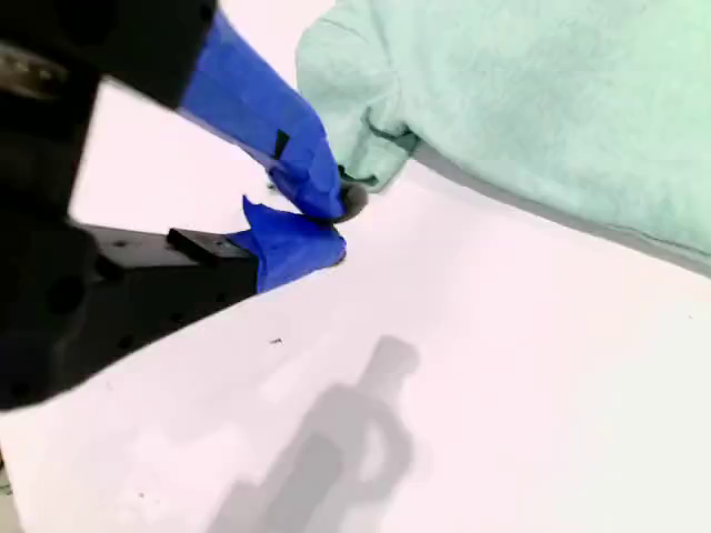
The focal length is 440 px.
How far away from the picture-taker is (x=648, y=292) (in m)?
0.115

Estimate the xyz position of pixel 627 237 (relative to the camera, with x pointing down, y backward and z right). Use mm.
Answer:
(-10, -123, 76)

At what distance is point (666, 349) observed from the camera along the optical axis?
10.9 centimetres

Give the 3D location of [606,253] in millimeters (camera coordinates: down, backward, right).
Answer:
(-5, -124, 71)

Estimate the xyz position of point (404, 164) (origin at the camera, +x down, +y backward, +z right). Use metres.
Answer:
(-0.043, -0.175, 0.018)

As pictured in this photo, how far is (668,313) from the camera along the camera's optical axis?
0.365ft

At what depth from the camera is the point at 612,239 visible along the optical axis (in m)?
0.125

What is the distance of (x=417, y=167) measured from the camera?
171 millimetres

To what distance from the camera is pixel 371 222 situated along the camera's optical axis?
16.9 centimetres

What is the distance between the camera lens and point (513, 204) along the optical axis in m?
0.145

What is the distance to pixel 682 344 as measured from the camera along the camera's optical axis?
0.107 metres

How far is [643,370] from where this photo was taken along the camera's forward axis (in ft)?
0.358
